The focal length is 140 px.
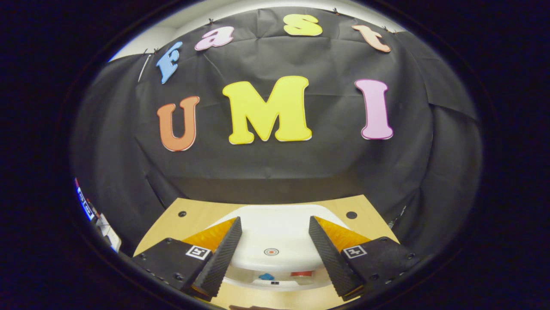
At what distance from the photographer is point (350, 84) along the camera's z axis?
1.383 feet

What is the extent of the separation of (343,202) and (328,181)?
17.6 centimetres

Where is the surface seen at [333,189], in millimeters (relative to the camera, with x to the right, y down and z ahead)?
(279, 164, 618)

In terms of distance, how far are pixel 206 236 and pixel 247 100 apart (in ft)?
1.756

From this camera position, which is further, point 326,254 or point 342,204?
point 342,204

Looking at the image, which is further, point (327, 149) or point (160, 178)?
point (160, 178)

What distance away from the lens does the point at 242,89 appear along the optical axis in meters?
0.478

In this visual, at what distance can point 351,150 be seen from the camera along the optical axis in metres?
0.519

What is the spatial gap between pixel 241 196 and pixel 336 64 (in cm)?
83.5

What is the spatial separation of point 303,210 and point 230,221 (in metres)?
0.159

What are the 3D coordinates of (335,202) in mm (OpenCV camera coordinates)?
(306, 249, 634)

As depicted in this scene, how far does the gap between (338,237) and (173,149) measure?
0.796 metres

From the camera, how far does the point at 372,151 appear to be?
0.504 m

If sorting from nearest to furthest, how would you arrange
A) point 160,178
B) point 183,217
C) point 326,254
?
point 326,254, point 183,217, point 160,178

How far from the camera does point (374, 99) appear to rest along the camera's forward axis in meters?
0.408

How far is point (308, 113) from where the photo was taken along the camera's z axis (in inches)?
19.58

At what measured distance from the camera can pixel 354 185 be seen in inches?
23.65

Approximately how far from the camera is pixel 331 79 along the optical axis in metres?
0.432

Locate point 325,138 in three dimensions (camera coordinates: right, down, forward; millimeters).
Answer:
(200, -96, 524)

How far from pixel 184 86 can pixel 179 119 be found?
0.204 metres

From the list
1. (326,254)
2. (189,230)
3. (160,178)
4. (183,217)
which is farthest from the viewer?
(160,178)

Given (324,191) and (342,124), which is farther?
(324,191)

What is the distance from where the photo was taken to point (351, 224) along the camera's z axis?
0.474m
